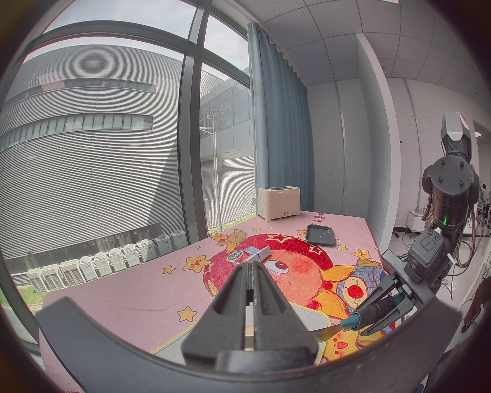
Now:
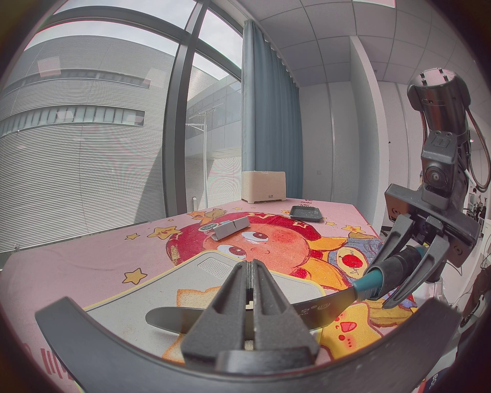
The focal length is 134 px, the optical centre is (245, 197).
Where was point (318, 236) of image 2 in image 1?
[331, 265]
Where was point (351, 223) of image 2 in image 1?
[360, 247]
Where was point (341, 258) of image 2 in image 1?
[347, 289]
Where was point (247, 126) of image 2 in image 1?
[259, 136]
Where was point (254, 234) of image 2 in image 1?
[275, 264]
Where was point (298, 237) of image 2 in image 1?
[313, 267]
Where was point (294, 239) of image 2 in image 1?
[310, 269]
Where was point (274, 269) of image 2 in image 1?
[294, 301]
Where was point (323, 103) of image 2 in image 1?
[333, 102]
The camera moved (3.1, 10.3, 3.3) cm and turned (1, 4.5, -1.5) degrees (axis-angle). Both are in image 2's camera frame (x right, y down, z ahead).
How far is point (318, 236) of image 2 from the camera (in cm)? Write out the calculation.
Match in image 1: (331, 265)
Lens distortion: too large to triangulate
Estimated depth ≈ 28.6 cm
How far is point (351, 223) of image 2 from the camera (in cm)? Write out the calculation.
Match in image 1: (360, 247)
Lens distortion: too large to triangulate
Estimated depth ≈ 35.0 cm
